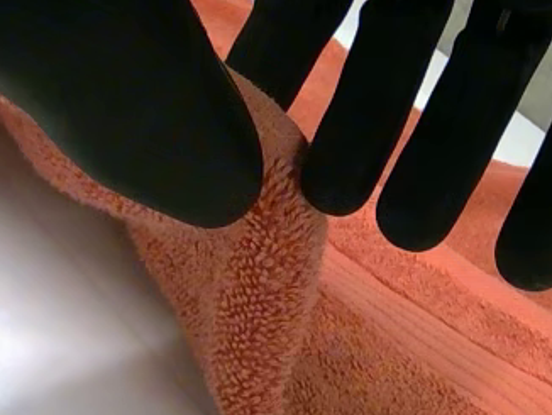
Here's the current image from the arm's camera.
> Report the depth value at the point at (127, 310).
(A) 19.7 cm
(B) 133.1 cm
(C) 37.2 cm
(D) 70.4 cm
A
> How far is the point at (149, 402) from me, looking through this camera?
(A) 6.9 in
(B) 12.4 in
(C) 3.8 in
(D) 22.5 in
A
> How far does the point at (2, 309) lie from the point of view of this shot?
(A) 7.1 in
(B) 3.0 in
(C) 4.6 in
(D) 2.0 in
A
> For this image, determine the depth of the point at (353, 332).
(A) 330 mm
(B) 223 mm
B
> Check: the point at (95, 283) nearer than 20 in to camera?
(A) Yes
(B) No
A
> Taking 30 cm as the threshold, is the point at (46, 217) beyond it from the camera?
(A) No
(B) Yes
A
